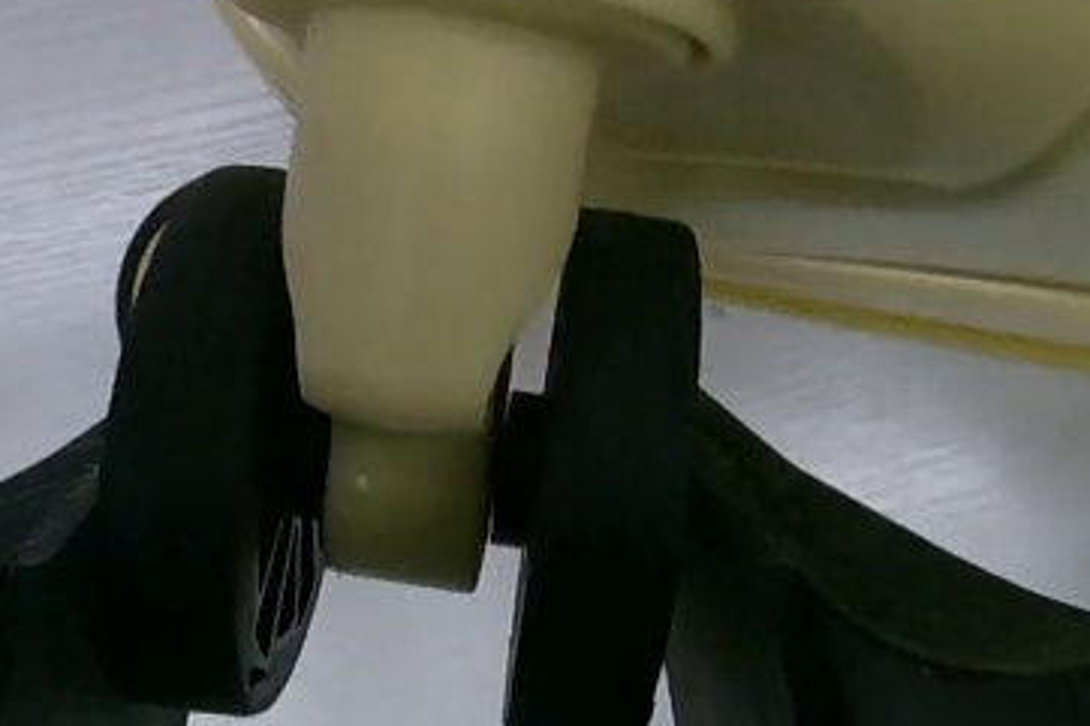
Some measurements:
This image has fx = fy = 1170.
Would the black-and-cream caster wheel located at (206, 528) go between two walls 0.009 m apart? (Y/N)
N

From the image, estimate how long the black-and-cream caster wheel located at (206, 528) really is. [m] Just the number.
0.047

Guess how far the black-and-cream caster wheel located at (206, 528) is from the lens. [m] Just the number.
0.094

